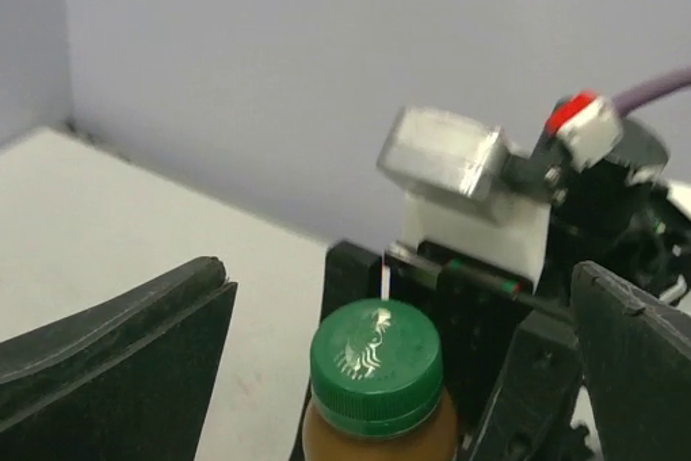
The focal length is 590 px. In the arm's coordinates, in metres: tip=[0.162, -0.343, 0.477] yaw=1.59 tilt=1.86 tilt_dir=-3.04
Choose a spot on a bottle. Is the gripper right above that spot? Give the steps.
Bottle: at (382, 439)
Spot straight below the gripper: (368, 353)
Offset right in the image: about 0.010 m
Offset up in the image: about -0.013 m
Image right, in the arm's axes = (cos(yaw), sin(yaw)) = (cos(1.59), sin(1.59)) = (-0.019, 1.000)
Image up, in the arm's axes = (-sin(yaw), cos(yaw)) = (-1.000, -0.019)
Move = offset right * image right + offset up * image up = 0.010 * (-0.019, 1.000) + (-0.013) * (-1.000, -0.019) = (0.013, 0.010) m
New position = tip + move = (0.162, -0.343) + (0.013, 0.010) = (0.175, -0.333) m
Distance to move = sqrt(0.013^2 + 0.010^2) = 0.016 m
Lined up (within 0.02 m)? 0.016 < 0.02, so yes
